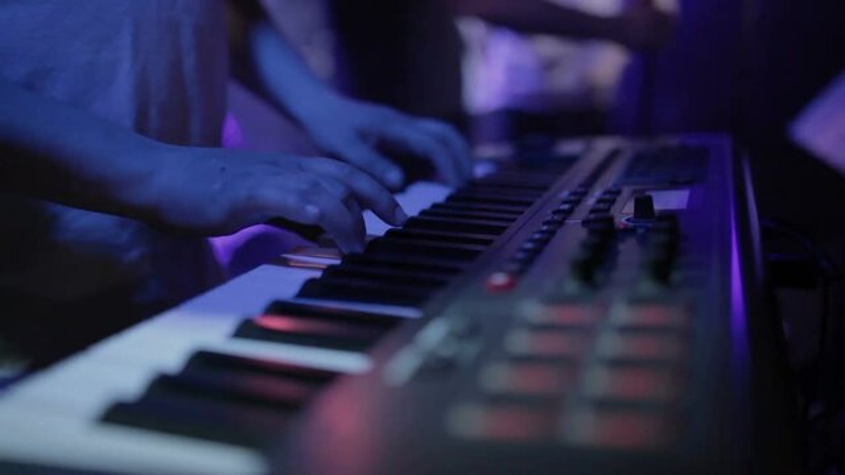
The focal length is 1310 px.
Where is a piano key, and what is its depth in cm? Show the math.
Location: (201, 418)
Edge pixels: (107, 411), (283, 428)
Span in pixels = sqrt((283 - 107)**2 + (428 - 411)**2) = 177 px
True span ~ 8.1 cm
Distance from the camera = focal length * true span / span in pixels = 1310 * 8.1 / 177 = 59.9 cm
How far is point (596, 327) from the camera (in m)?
0.680
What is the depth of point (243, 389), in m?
0.633
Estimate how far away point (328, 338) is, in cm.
70.0
